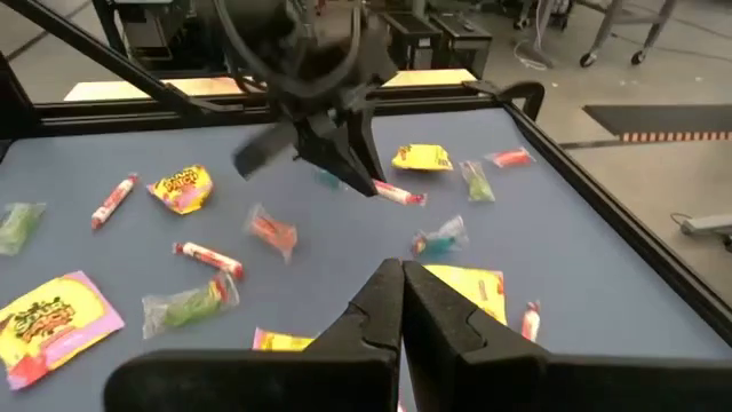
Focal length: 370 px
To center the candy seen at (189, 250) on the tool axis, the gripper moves 18.9 cm to the left and 11.2 cm down.
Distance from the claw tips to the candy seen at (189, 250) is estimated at 31.9 cm.
